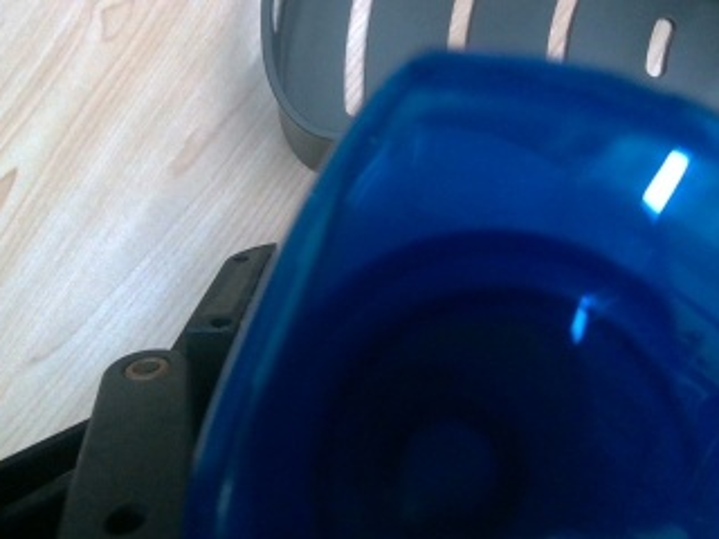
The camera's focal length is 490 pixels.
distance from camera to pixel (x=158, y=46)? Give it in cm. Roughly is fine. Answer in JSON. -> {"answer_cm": 19}
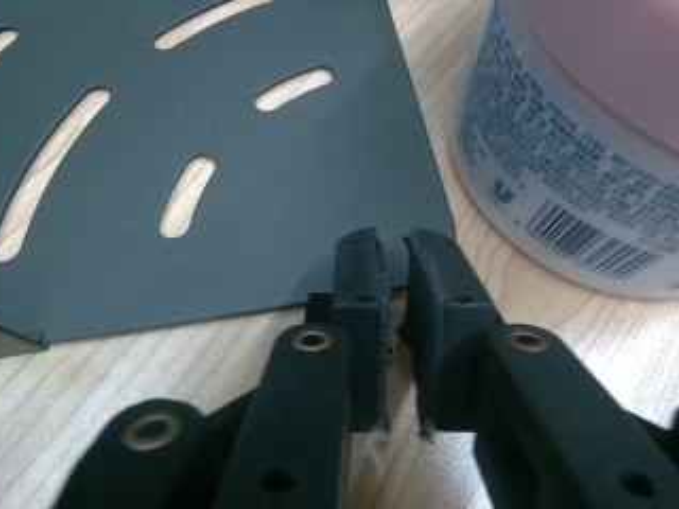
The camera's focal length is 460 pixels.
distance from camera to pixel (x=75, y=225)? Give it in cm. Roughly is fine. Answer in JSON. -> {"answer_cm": 12}
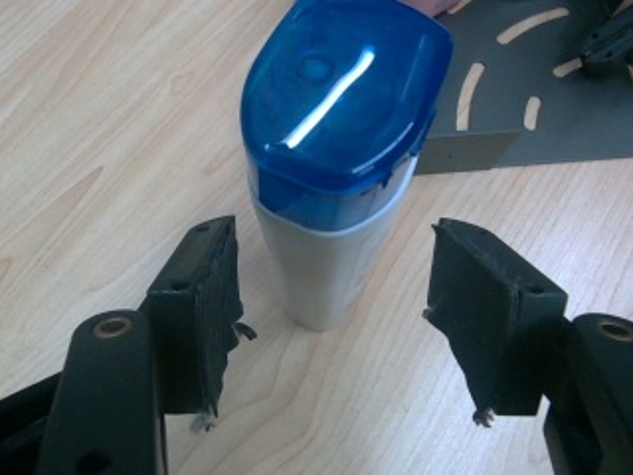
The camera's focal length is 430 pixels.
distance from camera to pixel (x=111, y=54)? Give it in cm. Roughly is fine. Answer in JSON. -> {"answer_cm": 28}
